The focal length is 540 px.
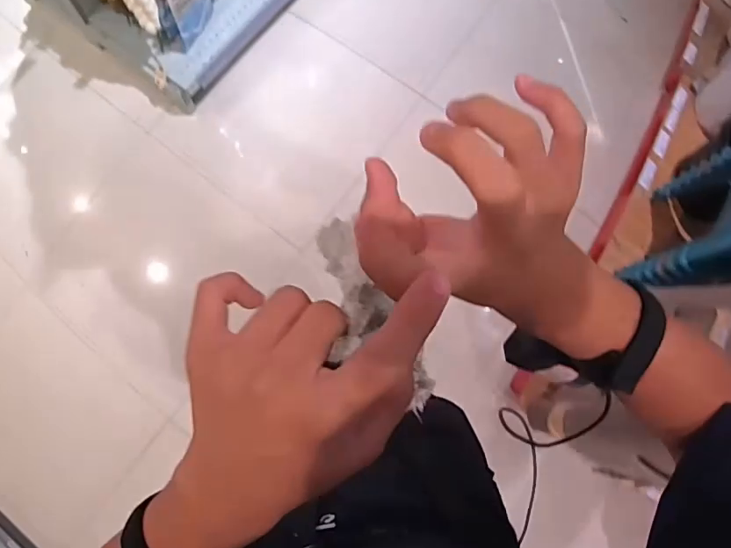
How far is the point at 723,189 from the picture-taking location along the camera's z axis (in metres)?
1.10

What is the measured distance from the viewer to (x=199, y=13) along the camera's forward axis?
4.200 feet

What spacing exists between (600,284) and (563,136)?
0.338ft

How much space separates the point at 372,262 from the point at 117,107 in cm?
168.1

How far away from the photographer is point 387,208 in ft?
0.83

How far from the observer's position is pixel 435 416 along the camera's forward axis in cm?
80.7

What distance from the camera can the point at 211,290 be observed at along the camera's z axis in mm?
239

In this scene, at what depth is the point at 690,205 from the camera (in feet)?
4.38

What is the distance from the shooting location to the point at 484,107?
21.5 centimetres

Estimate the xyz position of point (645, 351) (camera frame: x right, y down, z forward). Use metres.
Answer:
(0.165, 0.050, 0.288)

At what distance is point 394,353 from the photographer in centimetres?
18.4

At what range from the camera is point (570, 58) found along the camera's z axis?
18.443 feet

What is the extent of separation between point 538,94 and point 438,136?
57 mm

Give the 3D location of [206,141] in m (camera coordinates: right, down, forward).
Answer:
(-0.523, -0.433, 1.693)

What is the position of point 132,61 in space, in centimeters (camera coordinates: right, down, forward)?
(-69.9, -63.1, 143.5)
